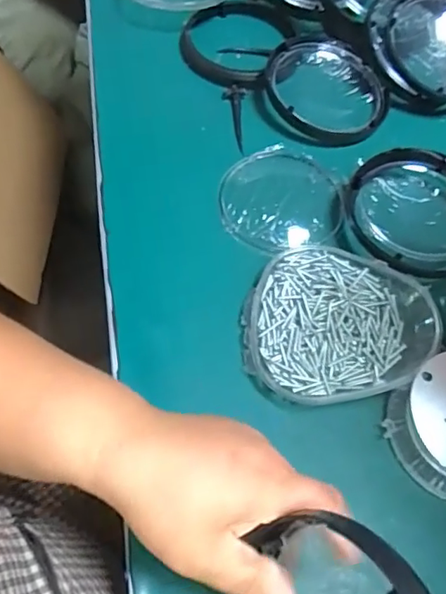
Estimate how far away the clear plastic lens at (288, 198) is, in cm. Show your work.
Opposite edges: (218, 204), (341, 204)
Real span ~ 11.7 cm
Span in the image = 341 - 218 = 123 px
Focal length ~ 550 px
Depth = focal length * real span / span in the image = 550 * 11.7 / 123 = 52.3 cm
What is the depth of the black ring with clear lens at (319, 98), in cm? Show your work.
Opposite edges: (264, 91), (385, 91)
Real span ~ 13.1 cm
Span in the image = 385 - 264 = 121 px
Depth = focal length * real span / span in the image = 550 * 13.1 / 121 = 59.5 cm
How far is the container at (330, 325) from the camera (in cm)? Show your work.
Opposite edges: (241, 325), (441, 325)
Real span ~ 16.6 cm
Span in the image = 441 - 241 = 200 px
Depth = focal length * real span / span in the image = 550 * 16.6 / 200 = 45.6 cm
